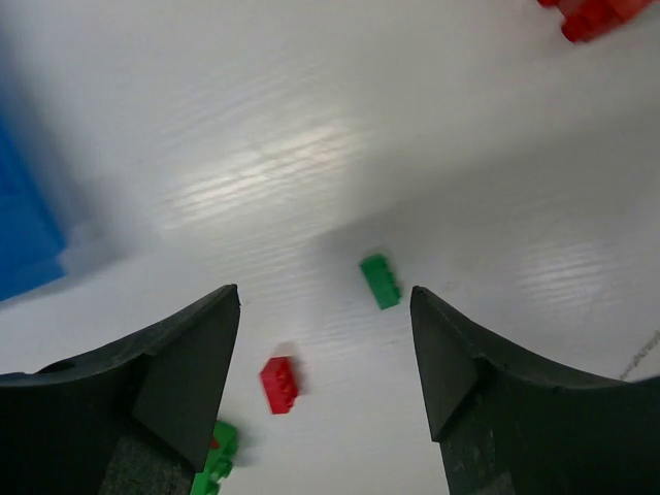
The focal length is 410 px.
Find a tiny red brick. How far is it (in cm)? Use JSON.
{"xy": [278, 384], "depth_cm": 20.5}
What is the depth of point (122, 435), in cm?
7.1
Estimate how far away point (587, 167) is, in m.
0.16
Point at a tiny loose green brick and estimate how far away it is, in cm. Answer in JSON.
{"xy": [381, 282], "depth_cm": 18.7}
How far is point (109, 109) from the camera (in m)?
0.20
